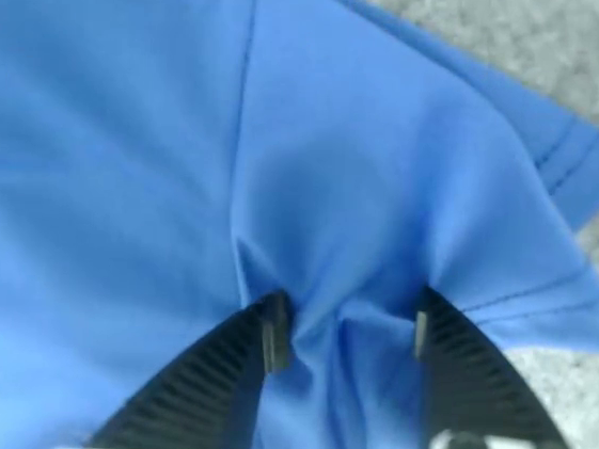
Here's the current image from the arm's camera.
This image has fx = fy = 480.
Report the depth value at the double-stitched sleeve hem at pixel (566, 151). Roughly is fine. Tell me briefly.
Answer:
Estimated at 10 cm.
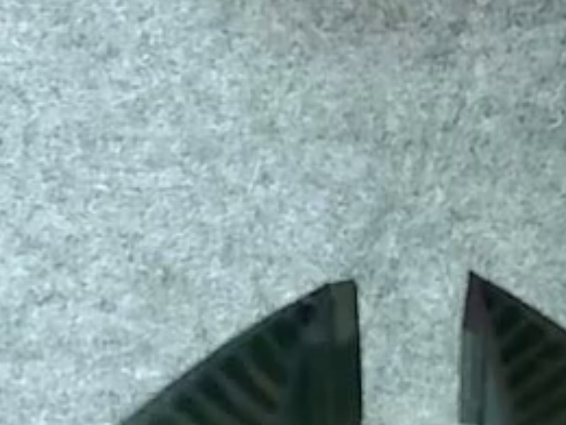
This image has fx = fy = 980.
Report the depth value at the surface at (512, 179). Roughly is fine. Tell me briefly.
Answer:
Estimated at 22 cm.
